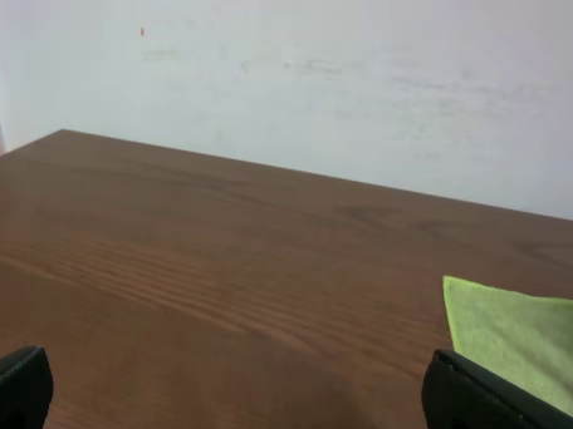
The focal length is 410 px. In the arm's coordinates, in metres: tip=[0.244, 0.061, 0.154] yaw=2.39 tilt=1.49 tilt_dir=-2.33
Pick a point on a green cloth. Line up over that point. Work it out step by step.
Green cloth: at (548, 343)
Going straight down, the gripper lands: below the image
Offset right in the image ~ 0.276 m
Offset up in the image ~ 0.177 m
Image right, in the arm's axes = (cos(yaw), sin(yaw)) = (cos(2.39), sin(2.39)) = (-0.731, 0.683)
Image up, in the arm's axes = (-sin(yaw), cos(yaw)) = (-0.683, -0.731)
Move = offset right * image right + offset up * image up = 0.276 * (-0.731, 0.683) + 0.177 * (-0.683, -0.731) = (-0.323, 0.059) m
New position = tip + move = (0.244, 0.061) + (-0.323, 0.059) = (-0.079, 0.120) m
Distance to move = sqrt((-0.323)**2 + 0.059**2) = 0.328 m
Lined up before the move (within 0.02 m)? 0.328 >= 0.02, so no
